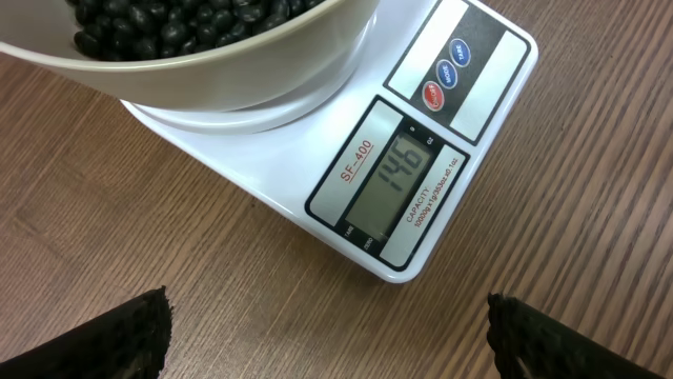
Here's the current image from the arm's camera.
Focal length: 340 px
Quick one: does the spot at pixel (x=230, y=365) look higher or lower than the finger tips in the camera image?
Lower
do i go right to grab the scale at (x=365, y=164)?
Yep
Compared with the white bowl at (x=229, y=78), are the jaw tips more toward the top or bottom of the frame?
Bottom
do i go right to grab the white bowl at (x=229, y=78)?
Nope
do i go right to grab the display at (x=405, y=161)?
Yep
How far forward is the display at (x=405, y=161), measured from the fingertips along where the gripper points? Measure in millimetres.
84 mm
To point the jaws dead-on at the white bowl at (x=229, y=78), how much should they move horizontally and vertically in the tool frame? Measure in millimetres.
Left 30 mm; up 58 mm
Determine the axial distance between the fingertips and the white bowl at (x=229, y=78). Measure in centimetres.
2.9 cm
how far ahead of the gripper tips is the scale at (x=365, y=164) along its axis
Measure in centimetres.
8.1 cm
